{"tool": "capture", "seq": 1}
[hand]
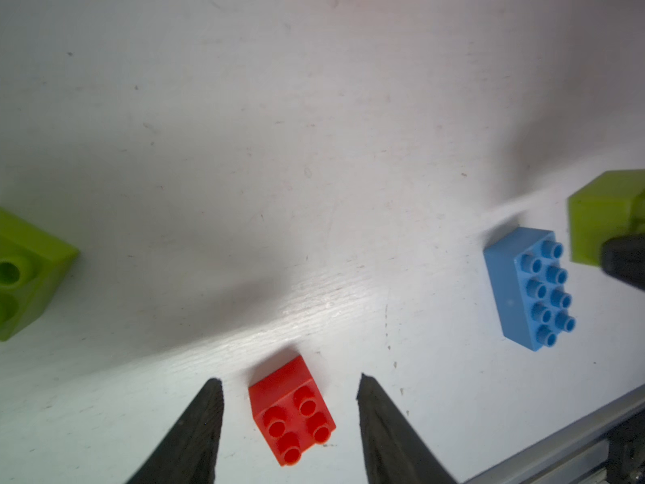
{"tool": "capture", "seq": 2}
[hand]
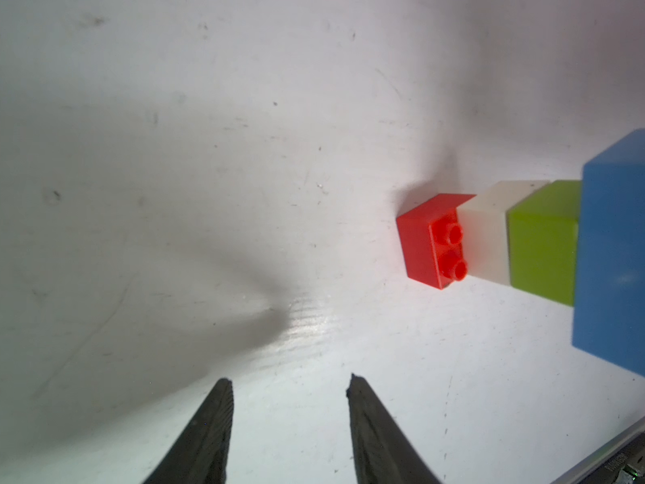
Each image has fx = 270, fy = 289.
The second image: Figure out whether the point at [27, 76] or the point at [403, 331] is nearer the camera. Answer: The point at [27, 76]
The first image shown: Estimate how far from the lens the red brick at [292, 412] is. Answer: Around 12.7 centimetres
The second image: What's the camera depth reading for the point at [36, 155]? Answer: Around 6.6 centimetres
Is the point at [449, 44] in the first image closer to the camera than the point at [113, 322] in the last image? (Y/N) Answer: N
